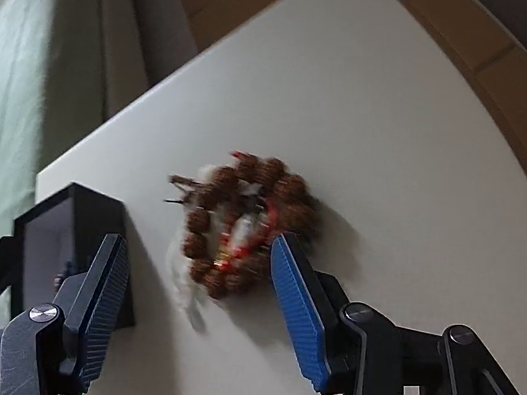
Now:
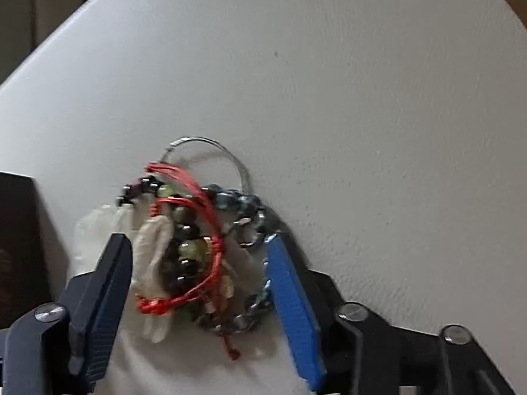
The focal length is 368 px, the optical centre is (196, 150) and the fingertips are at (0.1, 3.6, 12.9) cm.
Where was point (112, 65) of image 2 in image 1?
[197, 121]
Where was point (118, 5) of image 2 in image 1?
[198, 75]
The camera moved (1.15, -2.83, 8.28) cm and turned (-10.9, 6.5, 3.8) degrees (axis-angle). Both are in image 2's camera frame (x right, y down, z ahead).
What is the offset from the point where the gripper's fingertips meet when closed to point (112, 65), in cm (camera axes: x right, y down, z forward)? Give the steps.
In image 1: (197, 121)
Lens distortion: small
Corrected for the turn = (197, 121) rotated by (10.9, -6.5, -3.8) degrees = (150, 50)
Disparity in x = 150 - 112 = 38 px
Pixels from centre = 150 - 196 = -46 px
Depth = (focal length * move right - pixels from centre * move ahead) / disparity = (368 * 1.15 - (-46) * 8.28) / 38 = (423.2 - (-380.88)) / 38 = 804.08 / 38 = 21.2 cm
Right of the camera: about -5.0 cm
Down from the camera: about -5.1 cm
Offset = (right, down, depth) - fingertips = (-5.0, -5.1, 21.2) - (0.1, 3.6, 12.9) = (-5.1, -8.7, 8.3) cm
If I closed now, would that point be between the fingertips? no
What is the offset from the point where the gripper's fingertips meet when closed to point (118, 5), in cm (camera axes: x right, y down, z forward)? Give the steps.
In image 1: (198, 75)
Lens distortion: too large to triangulate
Depth: about 22.1 cm
Right of the camera: about -5.1 cm
Down from the camera: about -9.4 cm
Offset = (right, down, depth) - fingertips = (-5.1, -9.4, 22.1) - (0.1, 3.6, 12.9) = (-5.2, -13.0, 9.2) cm
If I closed now, would that point be between the fingertips? no
